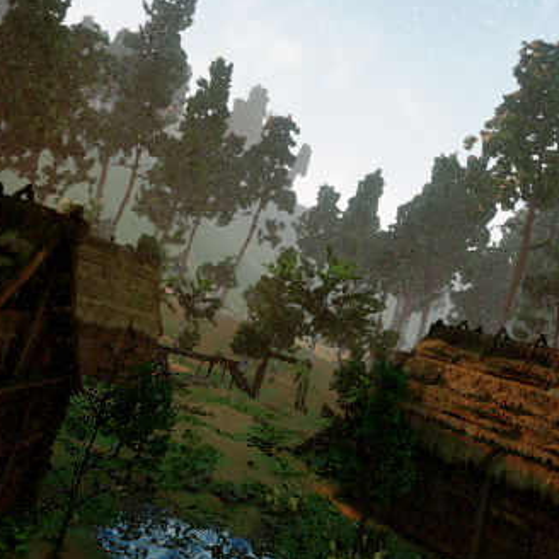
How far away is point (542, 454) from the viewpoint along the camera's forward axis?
18.1 m

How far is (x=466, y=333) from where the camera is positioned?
25.0 metres

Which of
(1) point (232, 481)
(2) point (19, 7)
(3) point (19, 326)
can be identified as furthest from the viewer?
(2) point (19, 7)

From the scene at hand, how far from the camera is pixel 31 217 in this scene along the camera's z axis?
41.5 ft

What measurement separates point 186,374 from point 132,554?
2457 centimetres

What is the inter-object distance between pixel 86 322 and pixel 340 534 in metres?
18.6

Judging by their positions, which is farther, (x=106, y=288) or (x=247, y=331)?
(x=247, y=331)

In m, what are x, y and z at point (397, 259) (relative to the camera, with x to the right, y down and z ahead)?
(17.30, -3.39, 79.81)

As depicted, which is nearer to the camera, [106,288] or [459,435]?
[459,435]

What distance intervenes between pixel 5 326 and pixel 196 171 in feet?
198

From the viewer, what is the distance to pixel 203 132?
76742mm

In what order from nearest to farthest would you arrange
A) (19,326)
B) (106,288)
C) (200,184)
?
1. (19,326)
2. (106,288)
3. (200,184)

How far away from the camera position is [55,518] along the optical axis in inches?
647

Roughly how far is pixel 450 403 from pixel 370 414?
12.9ft

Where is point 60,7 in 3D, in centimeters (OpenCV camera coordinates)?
(-2250, -2799, 5261)

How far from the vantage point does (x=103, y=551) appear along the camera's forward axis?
1580 centimetres

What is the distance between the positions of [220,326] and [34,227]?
5607 cm

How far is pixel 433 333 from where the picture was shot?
26.2m

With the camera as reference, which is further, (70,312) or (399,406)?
(399,406)

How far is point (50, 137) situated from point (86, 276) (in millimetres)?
28409

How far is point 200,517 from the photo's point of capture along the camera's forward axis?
2051 centimetres

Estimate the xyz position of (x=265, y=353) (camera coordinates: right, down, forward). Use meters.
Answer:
(-1.17, 5.63, 45.83)

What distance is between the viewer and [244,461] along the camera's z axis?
83.3ft
